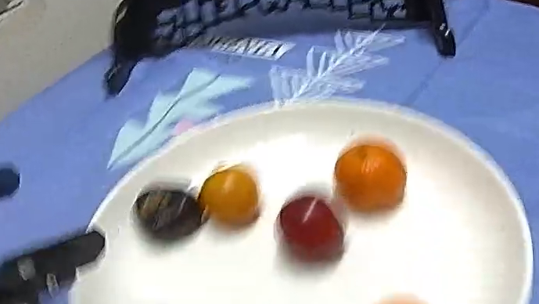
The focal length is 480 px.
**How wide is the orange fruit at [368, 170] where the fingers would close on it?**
about 4 cm

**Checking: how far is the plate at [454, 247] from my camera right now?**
about 27 cm

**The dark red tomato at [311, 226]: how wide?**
about 3 cm

